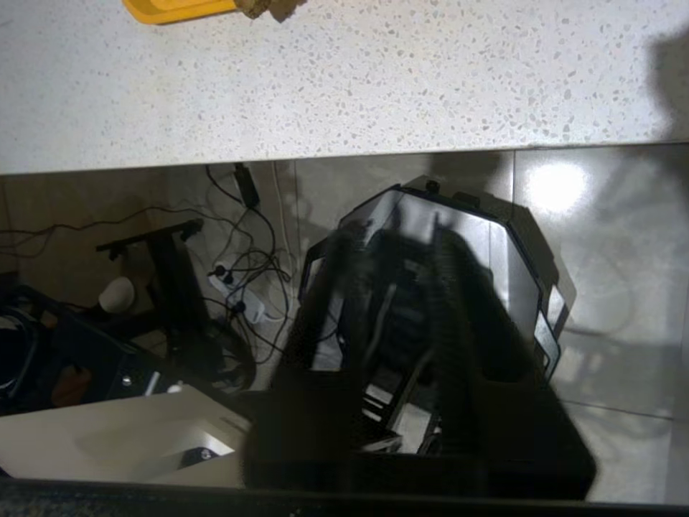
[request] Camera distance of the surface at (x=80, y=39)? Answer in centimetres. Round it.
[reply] 44 cm
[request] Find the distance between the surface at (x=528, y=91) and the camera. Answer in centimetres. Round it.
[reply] 27 cm
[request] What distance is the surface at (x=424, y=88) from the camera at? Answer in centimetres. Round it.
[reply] 30 cm
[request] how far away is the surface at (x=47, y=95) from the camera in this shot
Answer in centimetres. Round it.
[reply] 48 cm
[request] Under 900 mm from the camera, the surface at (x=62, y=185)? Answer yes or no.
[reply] no
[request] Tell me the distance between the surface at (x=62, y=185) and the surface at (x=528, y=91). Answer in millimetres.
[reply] 1902 mm
